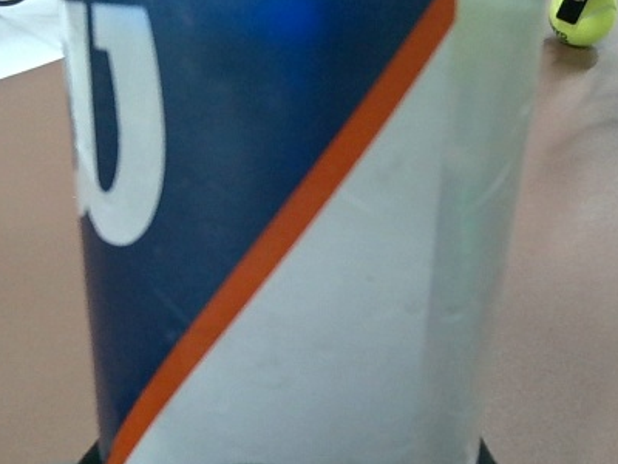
In this image, the depth of the surface at 166,320 is roughly 8.2 cm.
In this image, the depth of the surface at 451,238 is roughly 7.9 cm.
In this image, the depth of the surface at 413,121 is roughly 7.2 cm.
